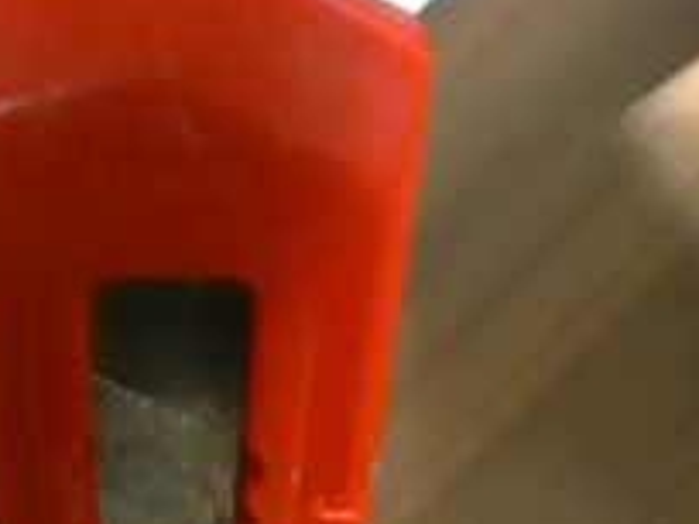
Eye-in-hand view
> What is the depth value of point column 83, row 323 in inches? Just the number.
2.3
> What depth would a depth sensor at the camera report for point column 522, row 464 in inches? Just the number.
16.3
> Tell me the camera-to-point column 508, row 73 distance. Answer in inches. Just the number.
18.4
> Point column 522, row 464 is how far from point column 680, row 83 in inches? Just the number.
6.0
